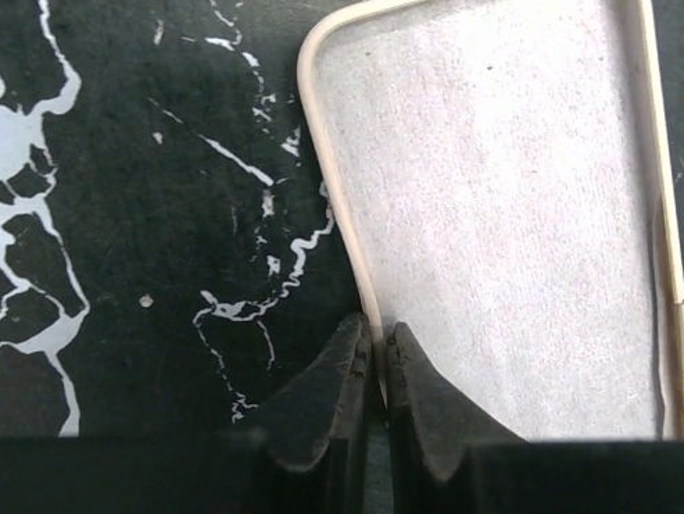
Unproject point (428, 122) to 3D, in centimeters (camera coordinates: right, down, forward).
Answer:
(2.0, -3.1, 13.7)

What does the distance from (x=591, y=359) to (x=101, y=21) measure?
143 mm

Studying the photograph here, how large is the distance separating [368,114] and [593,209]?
0.199ft

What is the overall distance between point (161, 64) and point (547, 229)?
9.7 cm

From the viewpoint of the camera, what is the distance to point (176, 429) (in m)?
0.158

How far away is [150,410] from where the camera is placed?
0.156 metres

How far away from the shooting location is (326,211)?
0.143m

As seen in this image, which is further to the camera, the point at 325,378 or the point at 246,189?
the point at 246,189

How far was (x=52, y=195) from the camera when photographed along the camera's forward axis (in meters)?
0.139

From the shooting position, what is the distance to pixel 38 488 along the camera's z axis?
0.033m

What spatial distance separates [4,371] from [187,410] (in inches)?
1.74

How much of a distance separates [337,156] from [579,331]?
0.257 feet

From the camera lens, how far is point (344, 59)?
132 millimetres

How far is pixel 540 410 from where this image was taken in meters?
0.161

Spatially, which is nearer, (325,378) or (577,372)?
(325,378)

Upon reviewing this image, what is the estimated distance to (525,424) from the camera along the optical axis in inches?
6.37

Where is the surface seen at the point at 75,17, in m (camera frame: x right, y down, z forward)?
(-0.055, -0.050, 0.129)

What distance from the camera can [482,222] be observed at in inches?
5.69

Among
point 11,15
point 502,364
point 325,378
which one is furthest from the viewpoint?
point 502,364

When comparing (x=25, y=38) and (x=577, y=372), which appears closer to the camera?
(x=25, y=38)

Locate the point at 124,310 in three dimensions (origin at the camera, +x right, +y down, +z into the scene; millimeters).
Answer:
(-52, 13, 148)

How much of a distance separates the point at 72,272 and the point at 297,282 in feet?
0.171

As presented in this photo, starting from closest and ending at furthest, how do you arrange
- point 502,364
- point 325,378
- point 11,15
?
point 325,378 < point 11,15 < point 502,364
